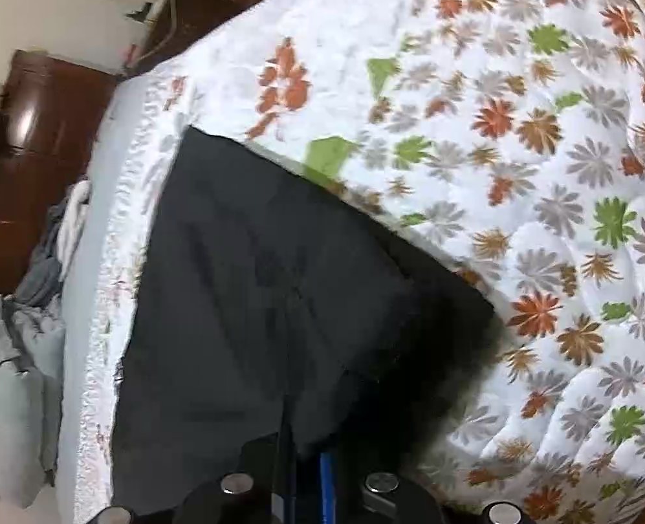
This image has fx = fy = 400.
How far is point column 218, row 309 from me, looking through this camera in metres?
roughly 0.172 m
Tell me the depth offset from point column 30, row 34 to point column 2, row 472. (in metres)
roughly -0.307 m
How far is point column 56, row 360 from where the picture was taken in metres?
roughly 1.110 m
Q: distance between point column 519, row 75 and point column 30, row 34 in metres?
roughly 2.155 m
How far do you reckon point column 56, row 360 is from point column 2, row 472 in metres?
roughly 0.562 m
